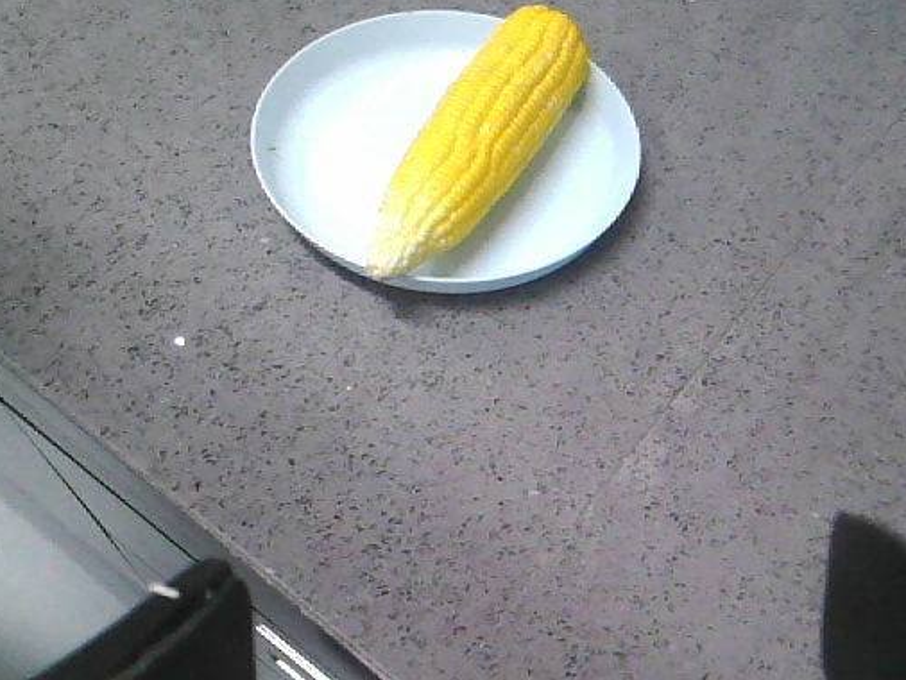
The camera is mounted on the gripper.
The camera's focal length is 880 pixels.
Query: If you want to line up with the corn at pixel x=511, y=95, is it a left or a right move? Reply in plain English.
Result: From the hand's current position, the corn at pixel x=511, y=95 is to the left.
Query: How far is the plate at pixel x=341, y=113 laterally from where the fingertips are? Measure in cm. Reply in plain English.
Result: Measured left/right from the fingertips, the plate at pixel x=341, y=113 sits 10.1 centimeters to the left.
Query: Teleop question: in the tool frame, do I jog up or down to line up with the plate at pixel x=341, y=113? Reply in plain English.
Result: For pointing at the plate at pixel x=341, y=113, the required vertical shift in the gripper's own frame is up.
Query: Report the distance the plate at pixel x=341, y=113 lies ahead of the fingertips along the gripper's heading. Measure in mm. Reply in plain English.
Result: The plate at pixel x=341, y=113 lies ahead of the gripper tips, along the gripper axis, by 370 millimeters.
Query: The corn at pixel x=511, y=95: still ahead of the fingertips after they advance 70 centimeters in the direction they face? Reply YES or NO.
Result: NO
